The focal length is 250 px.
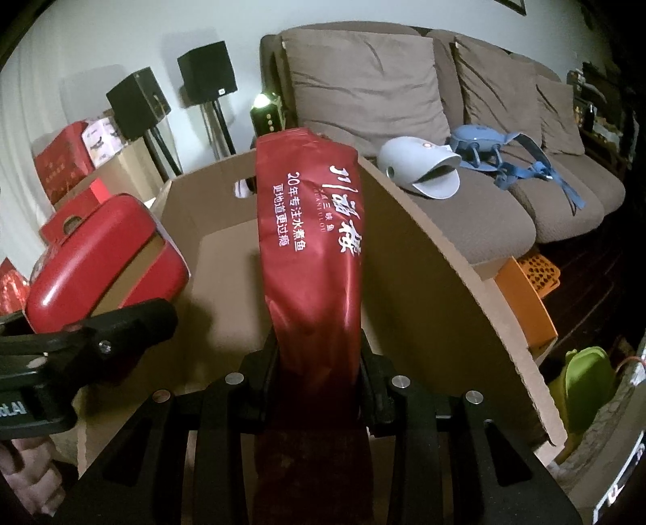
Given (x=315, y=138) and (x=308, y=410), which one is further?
(x=315, y=138)

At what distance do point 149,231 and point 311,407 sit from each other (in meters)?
0.102

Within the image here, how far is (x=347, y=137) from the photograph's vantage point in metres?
0.653

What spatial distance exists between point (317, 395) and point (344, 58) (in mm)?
871

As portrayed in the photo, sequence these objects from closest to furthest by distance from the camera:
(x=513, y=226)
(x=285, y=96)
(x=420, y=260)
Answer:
(x=420, y=260) → (x=513, y=226) → (x=285, y=96)

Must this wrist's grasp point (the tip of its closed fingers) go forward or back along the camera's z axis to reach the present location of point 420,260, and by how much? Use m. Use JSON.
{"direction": "forward", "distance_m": 0.023}

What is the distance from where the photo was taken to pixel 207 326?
249 millimetres

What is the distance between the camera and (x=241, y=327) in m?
0.242

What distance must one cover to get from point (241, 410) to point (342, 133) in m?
0.736

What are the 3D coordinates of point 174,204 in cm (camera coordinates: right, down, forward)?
(-19.3, -8.6, 29.0)

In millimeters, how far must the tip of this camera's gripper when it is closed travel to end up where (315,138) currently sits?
113

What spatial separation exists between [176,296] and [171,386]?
0.133 meters

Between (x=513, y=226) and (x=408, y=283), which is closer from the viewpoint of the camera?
(x=408, y=283)

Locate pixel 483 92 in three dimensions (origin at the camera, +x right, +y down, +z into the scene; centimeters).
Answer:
(67.7, -71.2, 64.2)

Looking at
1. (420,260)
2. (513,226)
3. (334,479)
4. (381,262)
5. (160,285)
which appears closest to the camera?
(334,479)

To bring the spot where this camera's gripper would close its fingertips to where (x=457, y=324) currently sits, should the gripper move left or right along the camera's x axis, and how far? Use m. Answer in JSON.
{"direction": "right", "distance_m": 0.077}

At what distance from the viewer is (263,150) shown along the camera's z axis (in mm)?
130

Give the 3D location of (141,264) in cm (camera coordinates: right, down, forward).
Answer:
(-7.4, -0.1, 8.7)

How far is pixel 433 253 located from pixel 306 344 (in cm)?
9.0

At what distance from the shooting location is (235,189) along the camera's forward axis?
0.343 metres

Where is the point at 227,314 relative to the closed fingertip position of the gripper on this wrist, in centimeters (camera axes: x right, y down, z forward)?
(-9.9, 1.5, 12.8)

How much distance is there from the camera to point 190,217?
340 mm

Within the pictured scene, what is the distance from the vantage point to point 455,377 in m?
0.126

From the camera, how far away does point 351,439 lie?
8.6 centimetres

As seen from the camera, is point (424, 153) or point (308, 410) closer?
point (308, 410)

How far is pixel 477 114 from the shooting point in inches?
27.25

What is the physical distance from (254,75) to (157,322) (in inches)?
43.92
